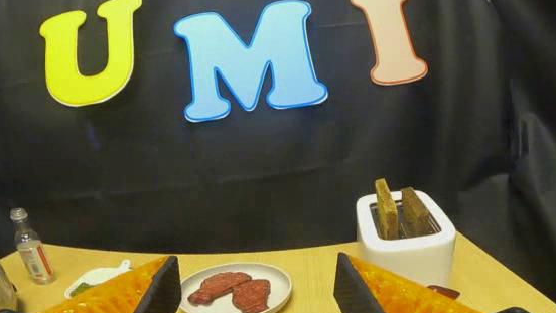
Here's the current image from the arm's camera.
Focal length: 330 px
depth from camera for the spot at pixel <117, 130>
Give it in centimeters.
73.6 cm.

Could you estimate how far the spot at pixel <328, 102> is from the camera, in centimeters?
76.4 cm.

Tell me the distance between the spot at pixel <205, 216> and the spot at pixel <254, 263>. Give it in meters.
0.228 m.

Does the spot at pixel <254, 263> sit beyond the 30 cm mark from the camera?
Yes.

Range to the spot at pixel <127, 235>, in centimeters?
77.2 cm.

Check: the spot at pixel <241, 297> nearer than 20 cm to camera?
No.

